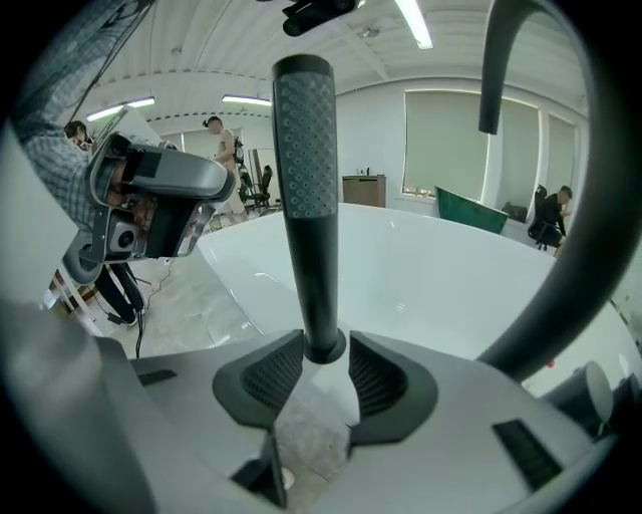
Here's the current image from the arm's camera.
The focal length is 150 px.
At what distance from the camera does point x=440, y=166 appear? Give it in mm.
Approximately 2340mm.
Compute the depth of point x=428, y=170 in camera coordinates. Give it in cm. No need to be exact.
Around 253cm.
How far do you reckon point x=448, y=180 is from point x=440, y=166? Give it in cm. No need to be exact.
About 33cm.
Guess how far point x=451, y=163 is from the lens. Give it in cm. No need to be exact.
Its depth is about 217cm.
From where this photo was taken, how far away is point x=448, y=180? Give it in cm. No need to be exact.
About 234cm from the camera.
